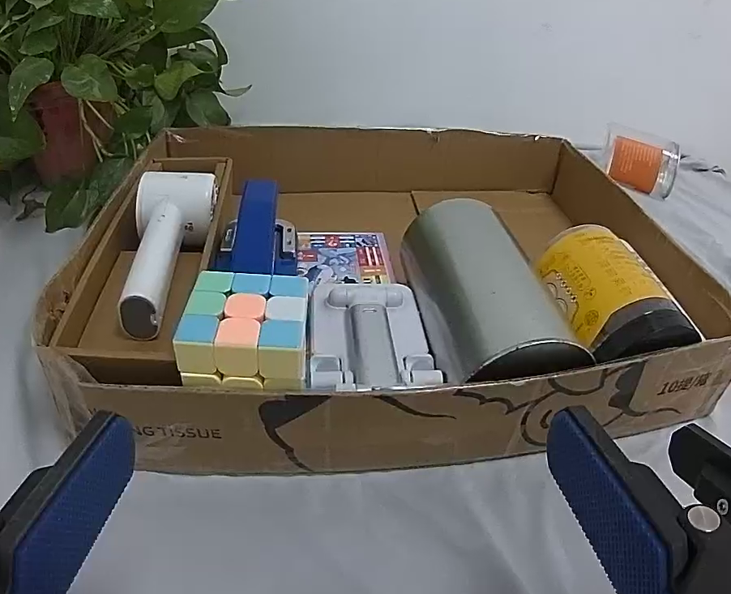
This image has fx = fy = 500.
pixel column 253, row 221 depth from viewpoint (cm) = 30.3
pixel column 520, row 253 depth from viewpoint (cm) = 29.2
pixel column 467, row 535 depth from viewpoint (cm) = 22.5
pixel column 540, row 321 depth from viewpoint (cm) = 23.4
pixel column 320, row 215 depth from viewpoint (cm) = 47.0
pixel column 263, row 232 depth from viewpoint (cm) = 29.8
